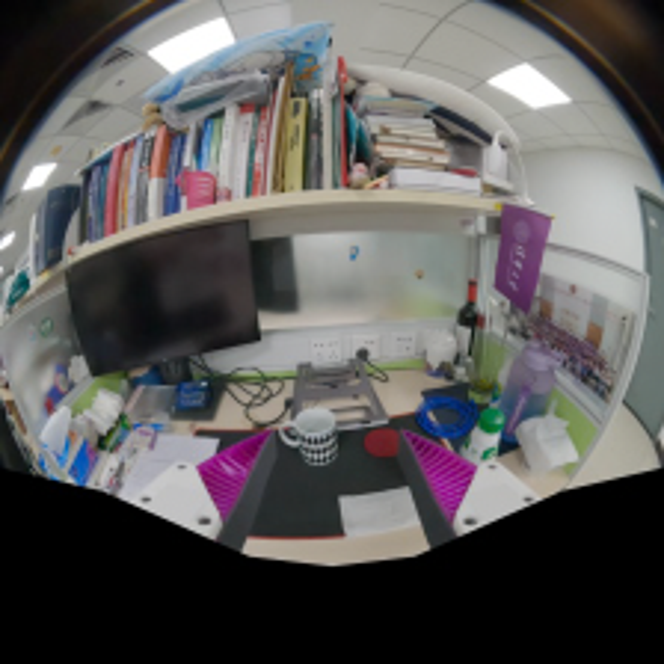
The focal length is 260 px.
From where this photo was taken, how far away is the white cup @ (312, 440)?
44.9 cm
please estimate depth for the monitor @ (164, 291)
53.8 cm
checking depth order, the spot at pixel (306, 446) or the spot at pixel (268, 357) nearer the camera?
The spot at pixel (306, 446)
